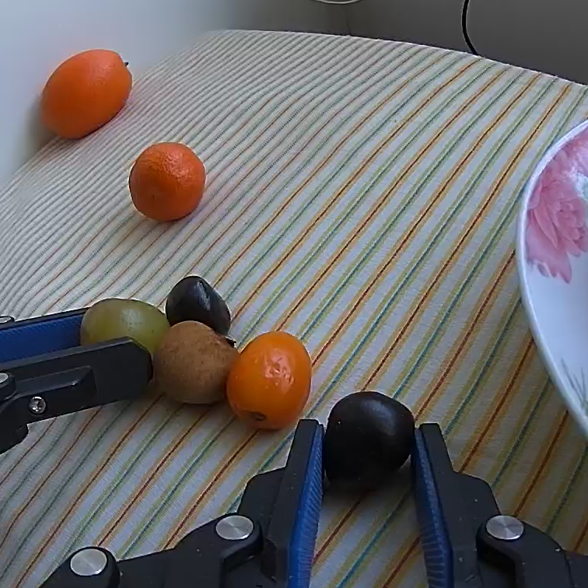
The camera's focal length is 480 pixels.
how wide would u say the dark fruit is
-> 0.9 in
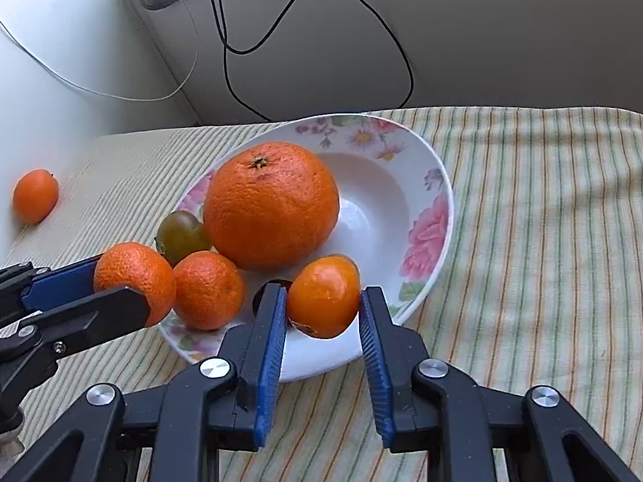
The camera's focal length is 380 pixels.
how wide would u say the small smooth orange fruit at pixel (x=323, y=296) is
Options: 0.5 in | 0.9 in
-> 0.9 in
